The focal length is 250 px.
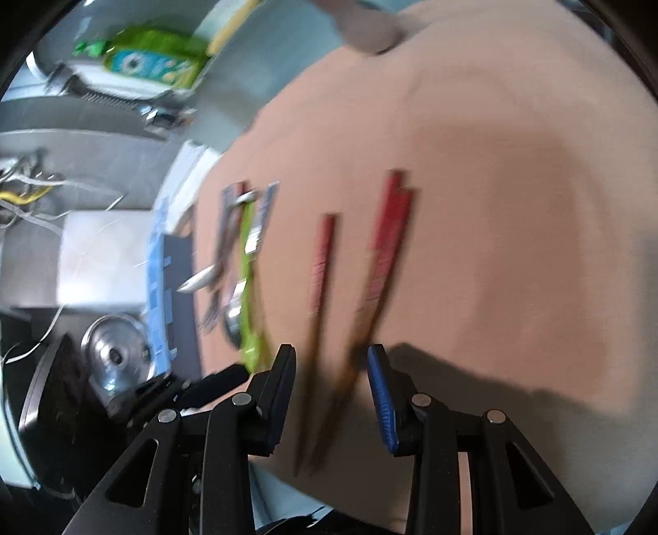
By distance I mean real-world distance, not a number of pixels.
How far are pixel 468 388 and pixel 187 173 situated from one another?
2.185ft

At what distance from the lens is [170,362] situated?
0.308 metres

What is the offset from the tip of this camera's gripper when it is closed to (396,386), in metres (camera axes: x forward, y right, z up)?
(-0.042, 0.024, -0.001)

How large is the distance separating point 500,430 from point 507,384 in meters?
0.043

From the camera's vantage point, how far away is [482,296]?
100mm

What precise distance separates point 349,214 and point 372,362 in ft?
0.293

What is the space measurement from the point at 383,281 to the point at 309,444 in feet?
0.466

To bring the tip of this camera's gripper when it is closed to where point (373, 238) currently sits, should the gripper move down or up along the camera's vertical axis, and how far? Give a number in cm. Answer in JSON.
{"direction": "up", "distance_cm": 6.3}

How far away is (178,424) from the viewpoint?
6.2 cm

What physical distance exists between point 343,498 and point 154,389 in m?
0.174

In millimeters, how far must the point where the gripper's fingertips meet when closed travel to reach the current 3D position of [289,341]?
68

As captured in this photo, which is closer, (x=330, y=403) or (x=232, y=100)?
(x=330, y=403)

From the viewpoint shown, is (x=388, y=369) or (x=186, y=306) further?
(x=186, y=306)

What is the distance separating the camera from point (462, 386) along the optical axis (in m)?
0.105

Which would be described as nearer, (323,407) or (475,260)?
(475,260)

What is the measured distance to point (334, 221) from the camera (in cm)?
15.9

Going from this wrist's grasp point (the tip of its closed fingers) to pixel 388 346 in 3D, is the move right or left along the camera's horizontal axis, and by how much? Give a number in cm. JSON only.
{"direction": "right", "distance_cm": 3.1}

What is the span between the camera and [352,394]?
5.85 inches

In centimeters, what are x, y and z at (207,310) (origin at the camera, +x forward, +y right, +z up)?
(30.9, -16.3, -3.2)

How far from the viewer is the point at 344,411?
0.501ft

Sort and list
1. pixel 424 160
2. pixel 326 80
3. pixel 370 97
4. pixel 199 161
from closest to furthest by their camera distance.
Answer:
pixel 424 160, pixel 370 97, pixel 326 80, pixel 199 161

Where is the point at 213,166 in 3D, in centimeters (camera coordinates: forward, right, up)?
(32.6, -17.6, 18.0)

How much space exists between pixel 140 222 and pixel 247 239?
2.057ft

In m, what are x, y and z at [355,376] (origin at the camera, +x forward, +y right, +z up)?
(0.147, 0.016, -0.055)

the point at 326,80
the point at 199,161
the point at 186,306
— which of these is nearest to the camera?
the point at 326,80

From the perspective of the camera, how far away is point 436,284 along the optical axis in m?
0.116

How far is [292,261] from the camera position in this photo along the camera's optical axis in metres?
0.187
